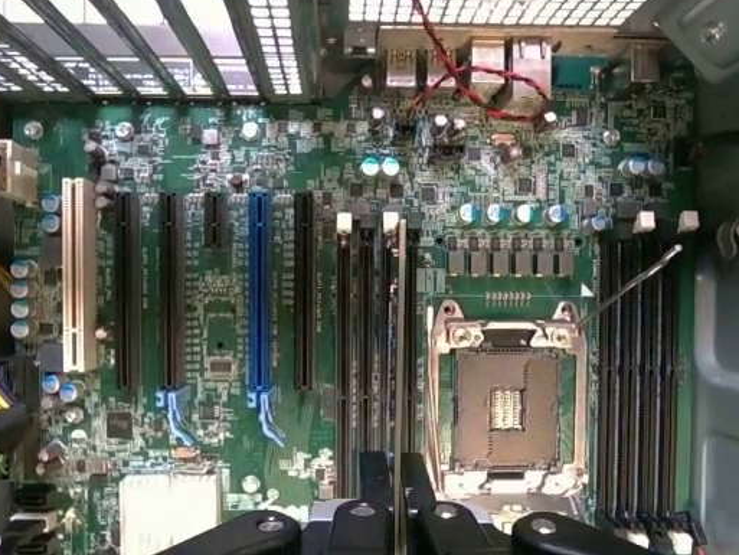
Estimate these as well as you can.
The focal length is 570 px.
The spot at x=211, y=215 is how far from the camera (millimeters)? 255 mm.
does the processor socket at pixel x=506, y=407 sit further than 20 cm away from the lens Yes.
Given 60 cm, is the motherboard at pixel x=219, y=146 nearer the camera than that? Yes.
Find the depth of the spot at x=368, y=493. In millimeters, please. 123 mm.
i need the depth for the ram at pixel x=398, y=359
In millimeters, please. 255 mm.
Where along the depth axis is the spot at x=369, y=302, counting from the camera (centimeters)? 26.5 cm.
